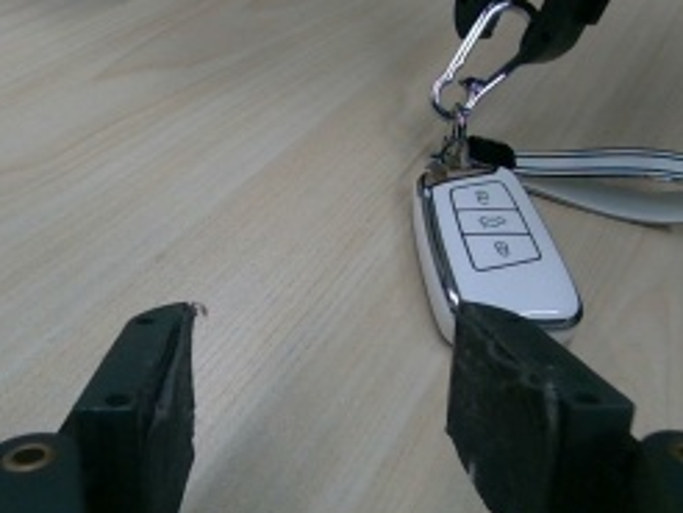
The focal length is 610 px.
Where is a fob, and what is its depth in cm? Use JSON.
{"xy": [490, 256], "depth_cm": 17.3}
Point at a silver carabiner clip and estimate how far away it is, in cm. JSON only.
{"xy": [484, 20], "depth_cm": 20.1}
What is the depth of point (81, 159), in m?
0.186
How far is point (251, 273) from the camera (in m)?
0.171
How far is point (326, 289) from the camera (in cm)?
17.3
